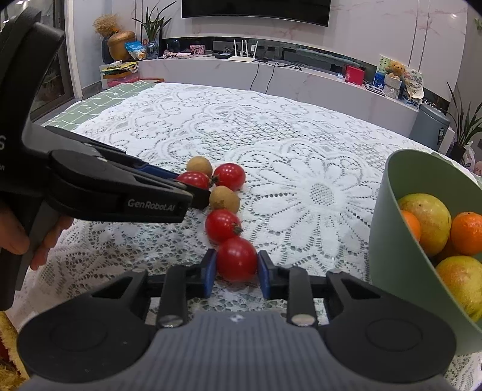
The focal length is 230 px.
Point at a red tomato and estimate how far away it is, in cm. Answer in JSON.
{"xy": [236, 261], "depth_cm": 13.3}
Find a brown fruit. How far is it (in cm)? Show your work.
Pixel: (223, 197)
Opposite edges: (209, 196), (239, 201)
Apparent size = √((239 - 209)² + (201 - 196)²) = 30 px
Physical size ≈ 2.6 cm
Distance = focal length · physical size / apparent size = 230 · 2.6 / 30 = 19.9 cm
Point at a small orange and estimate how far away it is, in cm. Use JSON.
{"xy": [417, 230], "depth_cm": 13.4}
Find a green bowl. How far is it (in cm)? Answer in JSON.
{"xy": [400, 268], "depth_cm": 9.9}
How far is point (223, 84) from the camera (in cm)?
162.1
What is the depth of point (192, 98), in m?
0.447
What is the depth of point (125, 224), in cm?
19.1
